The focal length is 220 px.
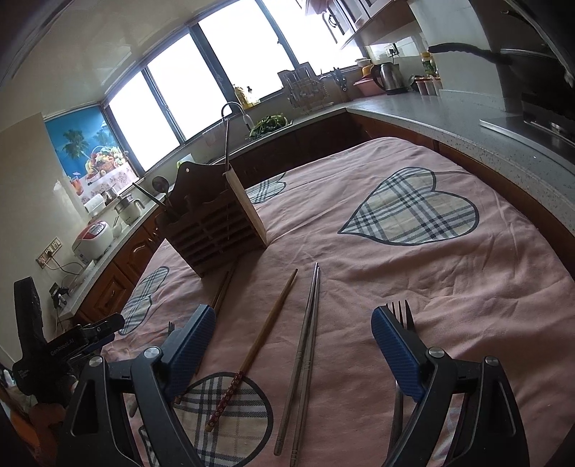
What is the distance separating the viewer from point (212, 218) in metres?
0.321

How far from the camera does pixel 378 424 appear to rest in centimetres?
11.3

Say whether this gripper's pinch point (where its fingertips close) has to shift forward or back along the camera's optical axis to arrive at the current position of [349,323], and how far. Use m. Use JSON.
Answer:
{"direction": "forward", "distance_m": 0.064}

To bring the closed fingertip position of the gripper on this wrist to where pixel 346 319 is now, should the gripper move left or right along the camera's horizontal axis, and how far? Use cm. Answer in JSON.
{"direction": "right", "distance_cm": 5.0}

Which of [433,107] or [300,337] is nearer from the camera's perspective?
[300,337]

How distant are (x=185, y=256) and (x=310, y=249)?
213mm

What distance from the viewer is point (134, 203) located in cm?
125.8

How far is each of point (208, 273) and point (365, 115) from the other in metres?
0.878

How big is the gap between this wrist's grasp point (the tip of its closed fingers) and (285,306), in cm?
12.0

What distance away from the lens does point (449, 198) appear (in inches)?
9.67

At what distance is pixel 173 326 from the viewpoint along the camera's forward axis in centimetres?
27.9

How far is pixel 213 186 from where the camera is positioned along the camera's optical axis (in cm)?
34.8

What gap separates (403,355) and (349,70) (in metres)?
1.975

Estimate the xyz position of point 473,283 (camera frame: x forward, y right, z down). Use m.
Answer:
(0.153, 0.168, 0.034)

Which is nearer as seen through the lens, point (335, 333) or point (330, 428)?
point (330, 428)

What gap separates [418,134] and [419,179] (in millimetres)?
247

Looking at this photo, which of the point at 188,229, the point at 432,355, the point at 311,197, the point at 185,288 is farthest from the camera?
the point at 311,197

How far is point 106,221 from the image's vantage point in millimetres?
1368

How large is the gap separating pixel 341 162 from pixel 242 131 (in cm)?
147.1

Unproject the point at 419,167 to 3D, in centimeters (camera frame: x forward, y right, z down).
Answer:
(33.2, 22.7, -14.1)

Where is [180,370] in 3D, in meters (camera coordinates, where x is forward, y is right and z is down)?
(0.070, -0.045, 0.050)

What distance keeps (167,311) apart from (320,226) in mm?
298

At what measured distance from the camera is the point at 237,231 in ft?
1.113

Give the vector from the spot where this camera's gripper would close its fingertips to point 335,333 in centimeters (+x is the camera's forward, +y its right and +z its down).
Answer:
(6.3, 3.9, 4.4)

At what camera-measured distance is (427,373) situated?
0.062m

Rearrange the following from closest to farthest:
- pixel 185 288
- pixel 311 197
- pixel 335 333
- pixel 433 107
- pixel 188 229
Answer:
1. pixel 335 333
2. pixel 188 229
3. pixel 185 288
4. pixel 311 197
5. pixel 433 107

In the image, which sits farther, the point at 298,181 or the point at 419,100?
the point at 419,100
